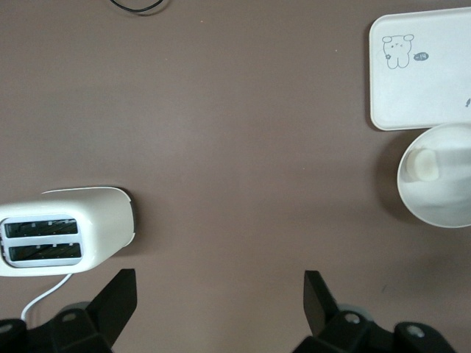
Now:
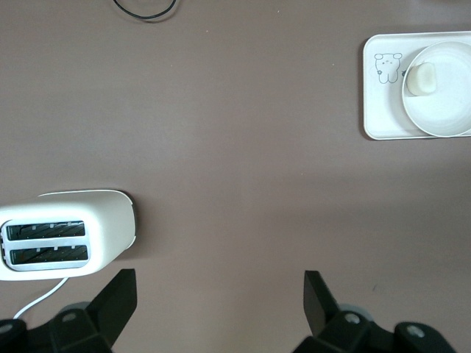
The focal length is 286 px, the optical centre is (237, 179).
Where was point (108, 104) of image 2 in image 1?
[105, 101]
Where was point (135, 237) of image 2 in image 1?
[134, 234]
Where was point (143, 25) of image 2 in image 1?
[137, 18]
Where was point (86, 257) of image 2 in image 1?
[80, 255]
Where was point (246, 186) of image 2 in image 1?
[245, 182]
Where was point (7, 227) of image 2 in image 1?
[5, 225]
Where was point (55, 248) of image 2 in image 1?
[54, 245]
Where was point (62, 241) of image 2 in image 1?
[57, 239]
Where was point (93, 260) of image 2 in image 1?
[86, 258]
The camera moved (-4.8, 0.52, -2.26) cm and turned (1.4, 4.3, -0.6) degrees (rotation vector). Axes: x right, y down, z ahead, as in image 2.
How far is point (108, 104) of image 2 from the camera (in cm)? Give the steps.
In image 1: (105, 101)
Lens distortion: small
Without the rotation = (105, 101) rotated by (-1.4, -4.3, 0.6) degrees = (80, 104)
Disparity in x = 80 - 108 = -28 px
Pixels from centre = 80 - 237 = -157 px
Depth = (focal length × move right - pixels from centre × move ahead) / disparity = (286 × (-4.8) - (-157) × (-2.26)) / (-28) = (-1372.8 - 354.82) / (-28) = -1727.62 / (-28) = 61.7 cm
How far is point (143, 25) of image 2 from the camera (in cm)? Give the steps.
In image 1: (137, 18)
Lens distortion: small
Without the rotation = (137, 18) rotated by (-1.4, -4.3, 0.6) degrees = (115, 21)
Disparity in x = 115 - 143 = -28 px
Pixels from centre = 115 - 237 = -122 px
Depth = (focal length × move right - pixels from centre × move ahead) / disparity = (286 × (-4.8) - (-122) × (-2.26)) / (-28) = (-1372.8 - 275.72) / (-28) = -1648.52 / (-28) = 58.9 cm
